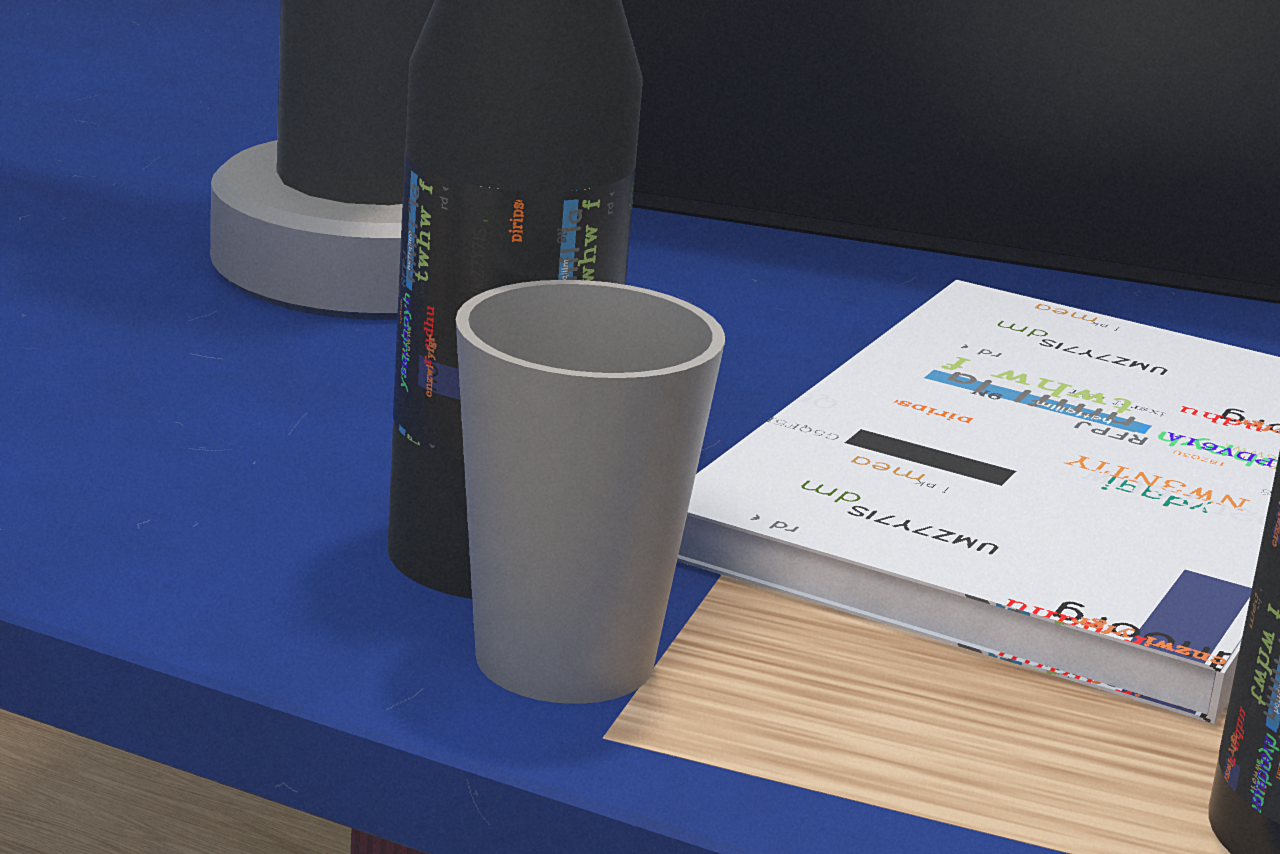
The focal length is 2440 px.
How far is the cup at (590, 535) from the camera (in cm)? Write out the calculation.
Real size ≈ 10.6 cm
Endpoints: (590, 281), (590, 702)
Apparent size = 702 - 281 = 421 px
Depth = focal length × real size / apparent size = 2440 × 10.6 / 421 = 61.4 cm
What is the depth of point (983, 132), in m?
0.916
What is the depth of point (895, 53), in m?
0.905
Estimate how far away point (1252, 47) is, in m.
0.871
